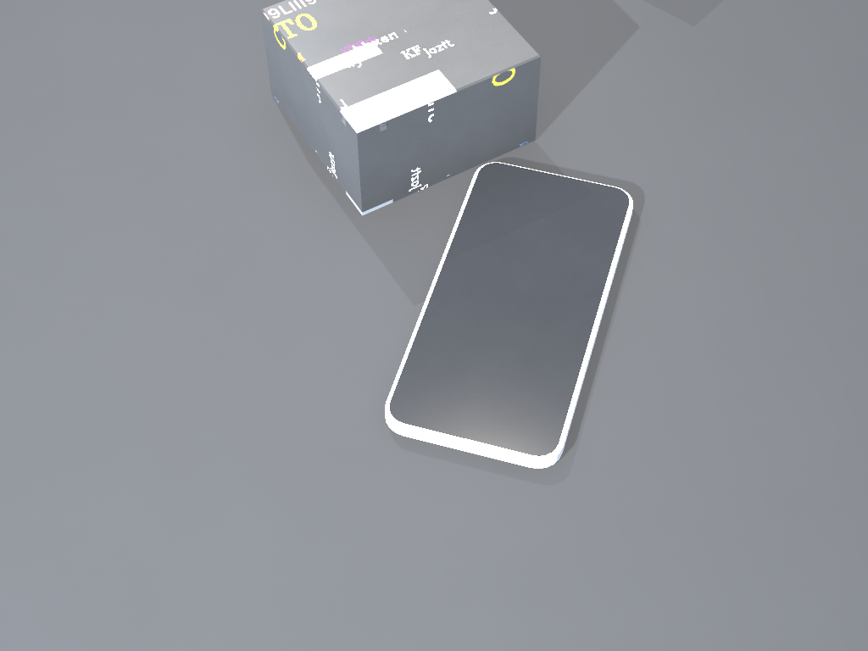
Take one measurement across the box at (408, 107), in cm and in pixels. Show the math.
True span ≈ 12.6 cm
Endpoints: (281, 107), (536, 107)
Apparent span = 536 − 281 = 255 px
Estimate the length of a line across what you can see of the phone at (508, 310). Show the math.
True span ≈ 7.6 cm
Endpoints: (429, 288), (595, 336)
Apparent span = √((595 − 429)² + (336 − 288)²) = 173 px
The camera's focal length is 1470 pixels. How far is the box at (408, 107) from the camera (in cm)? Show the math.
Depth = focal length × true span ÷ apparent span = 1470 × 12.6 ÷ 255 = 72.6 cm
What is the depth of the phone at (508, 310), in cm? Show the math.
Depth = focal length × true span ÷ apparent span = 1470 × 7.6 ÷ 173 = 64.6 cm
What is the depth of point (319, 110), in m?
0.678
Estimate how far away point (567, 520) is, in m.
0.589
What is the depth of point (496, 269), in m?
0.658
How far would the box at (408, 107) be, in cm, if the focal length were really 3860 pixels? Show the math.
Depth = focal length × true span ÷ apparent span = 3860 × 12.6 ÷ 255 = 190.7 cm
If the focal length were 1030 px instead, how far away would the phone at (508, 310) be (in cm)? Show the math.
Depth = focal length × true span ÷ apparent span = 1030 × 7.6 ÷ 173 = 45.2 cm
